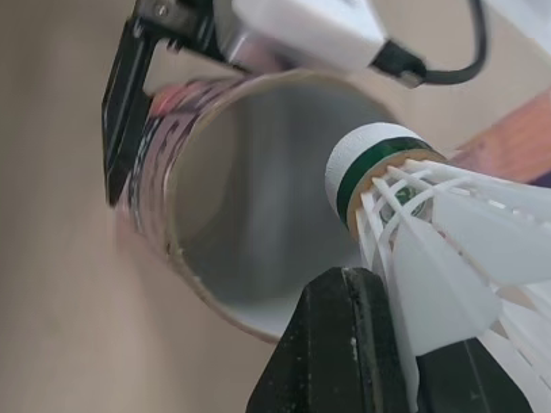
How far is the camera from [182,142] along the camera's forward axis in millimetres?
135

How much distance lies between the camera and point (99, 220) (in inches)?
9.98

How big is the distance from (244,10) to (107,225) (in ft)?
0.46

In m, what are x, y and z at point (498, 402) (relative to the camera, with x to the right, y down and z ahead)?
(0.026, 0.023, 0.058)

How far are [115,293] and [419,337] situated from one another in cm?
19.9

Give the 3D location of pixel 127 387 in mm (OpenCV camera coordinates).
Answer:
(-62, 76, 224)

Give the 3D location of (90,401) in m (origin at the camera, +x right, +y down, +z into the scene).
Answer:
(-0.074, 0.078, 0.213)

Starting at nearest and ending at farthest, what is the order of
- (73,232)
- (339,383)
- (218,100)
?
(339,383)
(218,100)
(73,232)

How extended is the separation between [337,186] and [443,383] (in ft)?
0.19

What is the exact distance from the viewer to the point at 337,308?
6.9cm

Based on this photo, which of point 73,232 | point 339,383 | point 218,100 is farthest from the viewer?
point 73,232

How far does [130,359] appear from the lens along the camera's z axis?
0.23m

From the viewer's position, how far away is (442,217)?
0.08 m

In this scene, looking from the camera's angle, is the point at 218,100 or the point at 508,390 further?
the point at 218,100

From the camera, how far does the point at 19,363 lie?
20.7cm

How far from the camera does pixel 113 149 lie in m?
0.22

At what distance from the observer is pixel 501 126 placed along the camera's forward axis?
1.055 feet

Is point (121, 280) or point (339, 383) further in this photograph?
point (121, 280)

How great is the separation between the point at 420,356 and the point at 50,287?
199 mm

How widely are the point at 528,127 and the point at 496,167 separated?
0.03m

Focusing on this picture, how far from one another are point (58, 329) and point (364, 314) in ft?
0.61

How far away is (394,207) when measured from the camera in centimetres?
8.7

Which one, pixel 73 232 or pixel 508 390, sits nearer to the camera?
pixel 508 390
